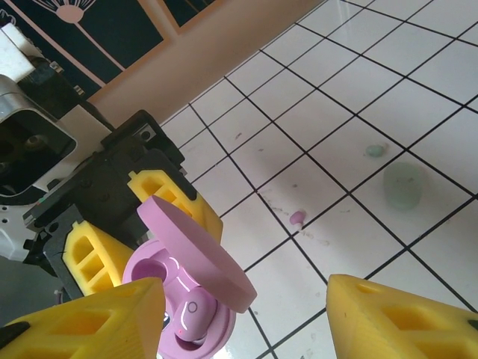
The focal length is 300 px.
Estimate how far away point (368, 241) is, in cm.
36.5
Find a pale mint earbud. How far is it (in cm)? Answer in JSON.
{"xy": [375, 150], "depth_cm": 41.6}
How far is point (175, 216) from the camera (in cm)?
11.0
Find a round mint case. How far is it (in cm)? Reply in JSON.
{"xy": [403, 185], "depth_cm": 37.9}
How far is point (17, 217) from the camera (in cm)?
37.7
